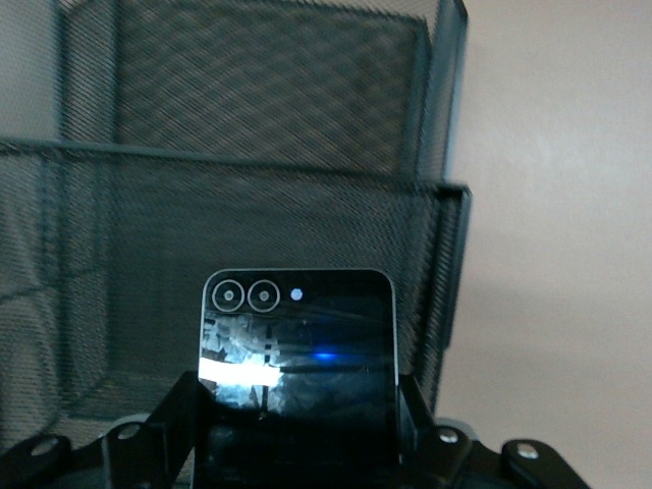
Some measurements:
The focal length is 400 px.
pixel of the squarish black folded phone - column 296, row 341
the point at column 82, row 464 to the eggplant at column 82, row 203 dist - Not found.
